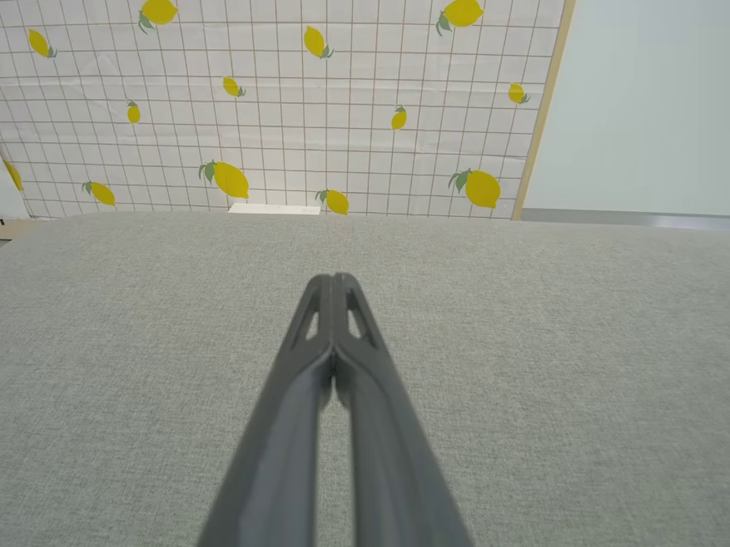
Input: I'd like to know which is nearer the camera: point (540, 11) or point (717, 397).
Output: Should be point (717, 397).
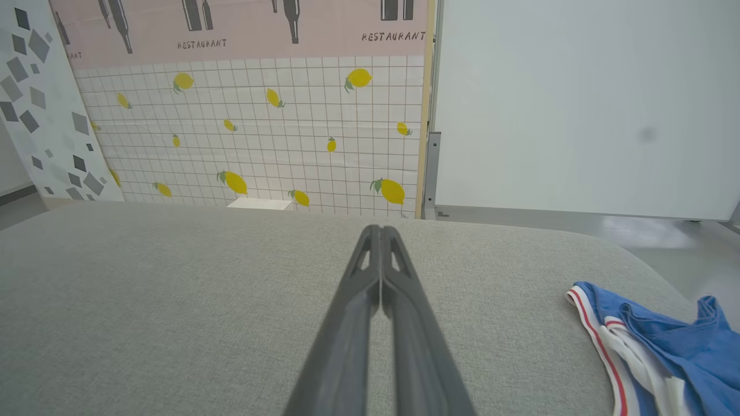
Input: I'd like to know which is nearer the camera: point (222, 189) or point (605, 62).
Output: Should be point (605, 62).
